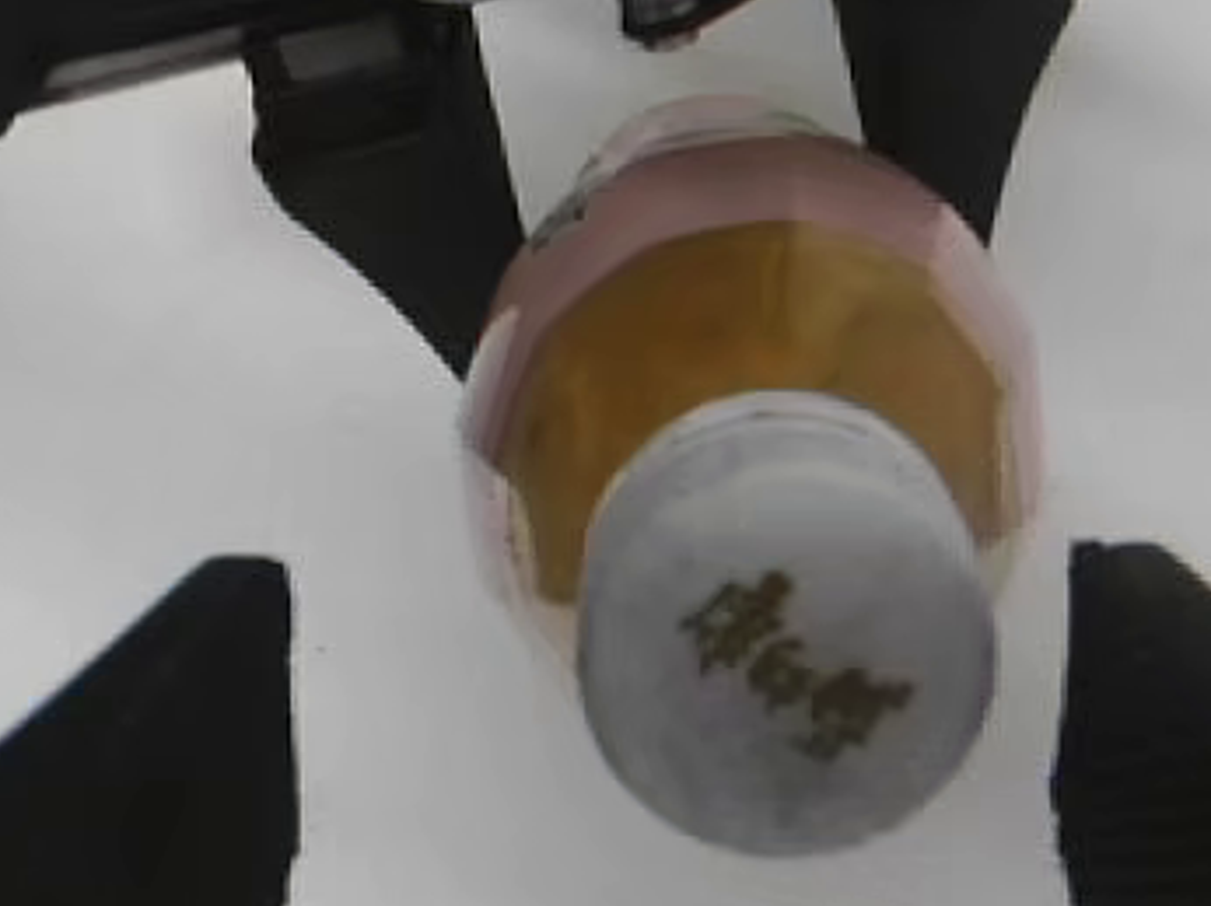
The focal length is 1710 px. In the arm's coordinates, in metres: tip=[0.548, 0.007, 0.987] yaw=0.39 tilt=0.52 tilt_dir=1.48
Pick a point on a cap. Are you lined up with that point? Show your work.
Cap: pixel (789, 634)
Where the gripper would land: (691, 685)
Gap right in the image ~ 0.007 m
Gap up in the image ~ 0.004 m
Image right, in the arm's axes = (cos(yaw), sin(yaw)) = (cos(0.39), sin(0.39)) = (0.925, 0.380)
Image up, in the arm's axes = (-sin(yaw), cos(yaw)) = (-0.380, 0.925)
Move = gap right * image right + gap up * image up = 0.007 * (0.925, 0.380) + 0.004 * (-0.380, 0.925) = (0.005, 0.006) m
New position = tip + move = (0.548, 0.007) + (0.005, 0.006) = (0.553, 0.013) m
Distance to move = sqrt(0.005**2 + 0.006**2) = 0.008 m
Lined up (within 0.02 m)? 0.008 < 0.02, so yes
